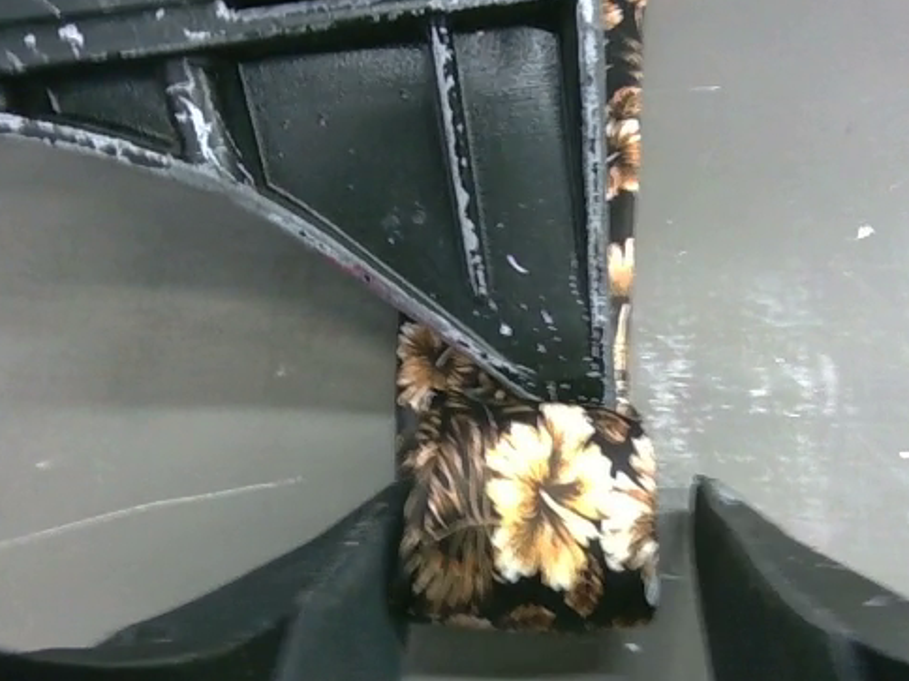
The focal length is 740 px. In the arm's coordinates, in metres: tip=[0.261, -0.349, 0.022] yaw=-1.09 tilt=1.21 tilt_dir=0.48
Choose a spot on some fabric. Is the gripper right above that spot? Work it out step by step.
Fabric: pixel (528, 535)
Where the gripper would land: (553, 498)
Gap right in the image ~ -0.003 m
Gap up in the image ~ -0.013 m
Image right, in the arm's axes = (cos(yaw), sin(yaw)) = (cos(-1.09), sin(-1.09)) = (0.462, -0.887)
Image up, in the arm's axes = (-sin(yaw), cos(yaw)) = (0.887, 0.462)
Move = gap right * image right + gap up * image up = -0.003 * (0.462, -0.887) + (-0.013) * (0.887, 0.462) = (-0.013, -0.003) m
New position = tip + move = (0.261, -0.349) + (-0.013, -0.003) = (0.248, -0.352) m
Length of the move = sqrt((-0.013)**2 + (-0.003)**2) = 0.013 m
Lined up (within 0.02 m)? 0.013 < 0.02, so yes
